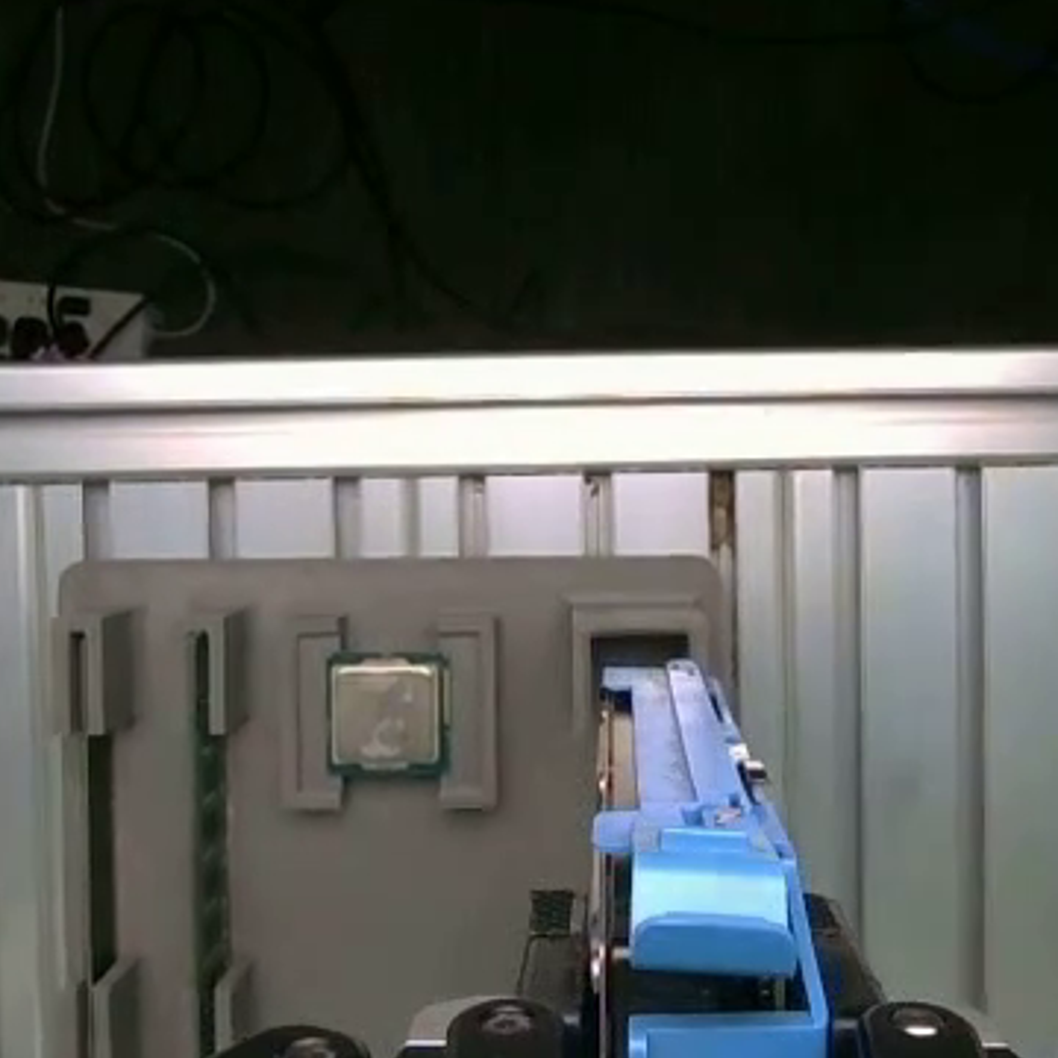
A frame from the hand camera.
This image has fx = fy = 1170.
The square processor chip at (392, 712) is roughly 37mm across.
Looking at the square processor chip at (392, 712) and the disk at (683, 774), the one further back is the square processor chip.
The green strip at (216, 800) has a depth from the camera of 353mm.
